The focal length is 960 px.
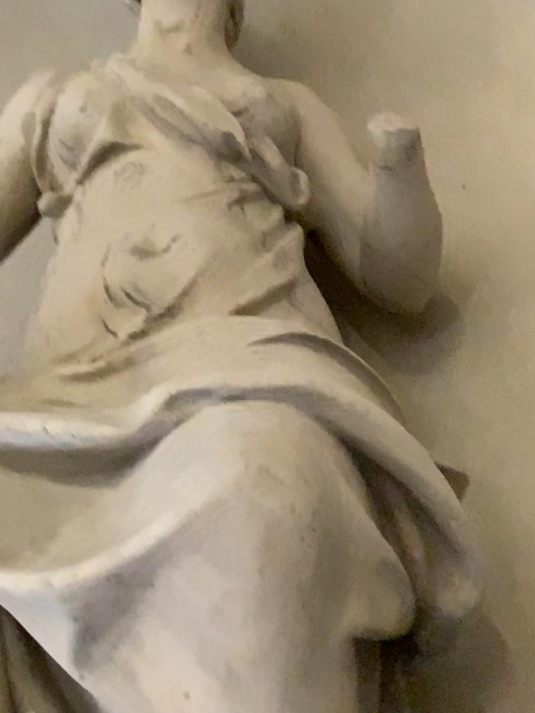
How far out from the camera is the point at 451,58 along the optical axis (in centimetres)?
279

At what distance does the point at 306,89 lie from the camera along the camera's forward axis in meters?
2.95

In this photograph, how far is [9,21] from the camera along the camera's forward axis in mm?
3232

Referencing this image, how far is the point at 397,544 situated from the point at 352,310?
117 centimetres

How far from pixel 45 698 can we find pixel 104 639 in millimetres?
191

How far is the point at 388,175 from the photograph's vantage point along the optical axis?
82.2 inches

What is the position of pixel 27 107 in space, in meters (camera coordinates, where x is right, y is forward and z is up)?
(-0.58, 2.35, 0.61)

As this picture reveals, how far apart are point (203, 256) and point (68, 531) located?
837 mm

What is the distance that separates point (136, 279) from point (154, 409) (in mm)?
670

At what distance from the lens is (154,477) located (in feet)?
3.86

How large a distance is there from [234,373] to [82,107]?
1076mm

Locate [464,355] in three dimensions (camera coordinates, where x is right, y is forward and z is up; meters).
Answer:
(0.49, 2.43, 0.00)

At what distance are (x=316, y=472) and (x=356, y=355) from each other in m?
0.99

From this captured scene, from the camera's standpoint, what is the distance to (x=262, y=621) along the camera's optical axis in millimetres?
1093

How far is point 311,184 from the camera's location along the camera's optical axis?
90.9 inches

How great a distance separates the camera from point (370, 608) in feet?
4.14

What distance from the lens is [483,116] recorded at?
2.65 m

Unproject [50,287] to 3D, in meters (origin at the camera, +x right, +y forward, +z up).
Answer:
(-0.46, 2.03, 0.15)
